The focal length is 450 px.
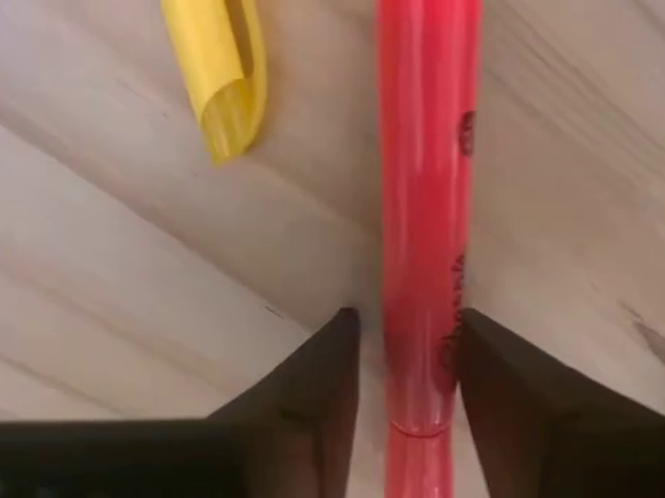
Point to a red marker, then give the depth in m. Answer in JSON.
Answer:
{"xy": [423, 208], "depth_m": 0.081}

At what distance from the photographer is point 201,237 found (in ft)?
0.34

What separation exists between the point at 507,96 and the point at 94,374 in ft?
0.39

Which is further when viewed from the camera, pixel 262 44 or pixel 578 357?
pixel 578 357

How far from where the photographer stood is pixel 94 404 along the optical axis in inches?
4.80

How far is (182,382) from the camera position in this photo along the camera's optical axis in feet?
0.39

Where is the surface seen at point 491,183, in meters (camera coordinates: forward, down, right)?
(0.095, -0.014, 0.035)

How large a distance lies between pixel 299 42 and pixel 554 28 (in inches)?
1.97

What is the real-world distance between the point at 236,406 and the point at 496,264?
6.7cm

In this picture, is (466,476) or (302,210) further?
(466,476)

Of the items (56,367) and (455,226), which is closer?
(455,226)

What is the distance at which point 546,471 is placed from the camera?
61 mm

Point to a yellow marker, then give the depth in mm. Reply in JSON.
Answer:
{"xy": [219, 69], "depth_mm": 84}

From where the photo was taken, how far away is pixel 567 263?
100 millimetres

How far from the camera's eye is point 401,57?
0.07 m

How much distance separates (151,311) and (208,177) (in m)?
0.04

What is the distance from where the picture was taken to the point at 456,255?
8.5 cm

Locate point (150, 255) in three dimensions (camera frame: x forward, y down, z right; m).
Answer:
(0.106, 0.001, -0.042)

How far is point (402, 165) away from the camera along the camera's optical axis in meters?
0.08
